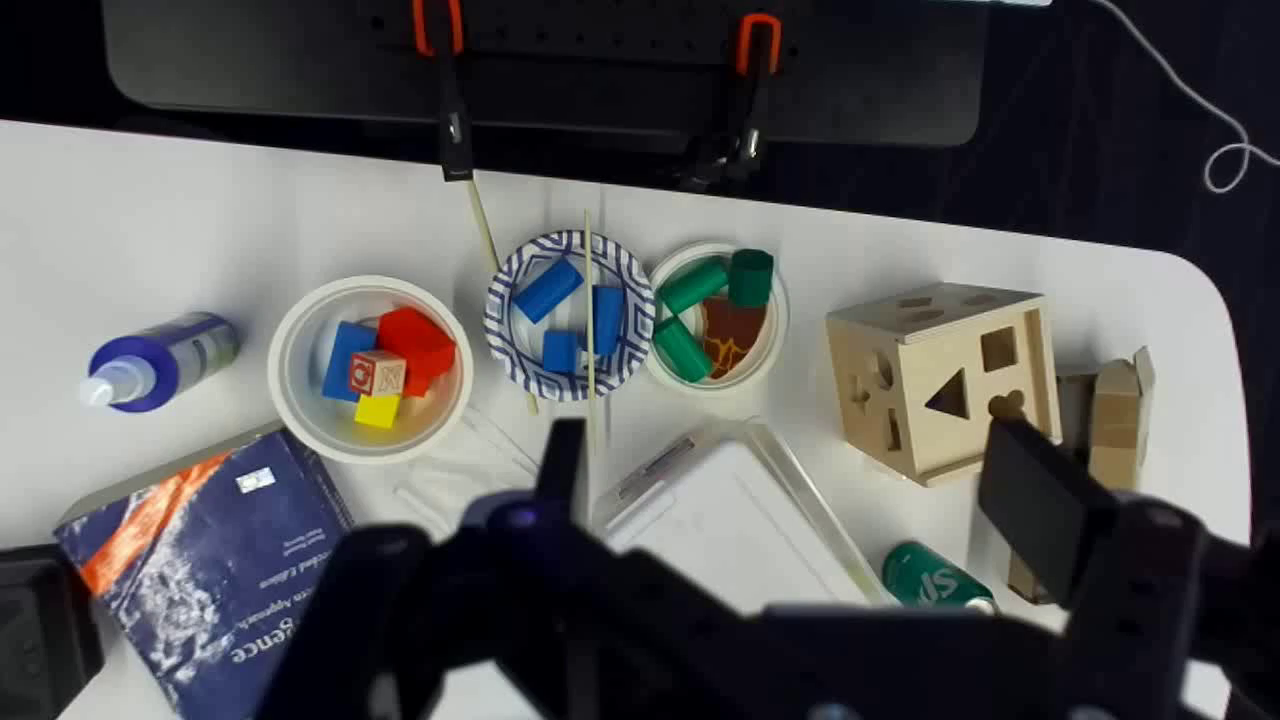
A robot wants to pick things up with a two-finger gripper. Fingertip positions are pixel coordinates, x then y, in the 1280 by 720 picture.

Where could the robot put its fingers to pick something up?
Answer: [[103, 320], [144, 432]]

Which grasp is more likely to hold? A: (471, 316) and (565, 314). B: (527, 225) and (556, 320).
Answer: B

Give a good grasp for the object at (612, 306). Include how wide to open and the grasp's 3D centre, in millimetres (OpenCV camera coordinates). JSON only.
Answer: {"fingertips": [[559, 317], [561, 219]], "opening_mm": 88, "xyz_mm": [-78, -84, 661]}

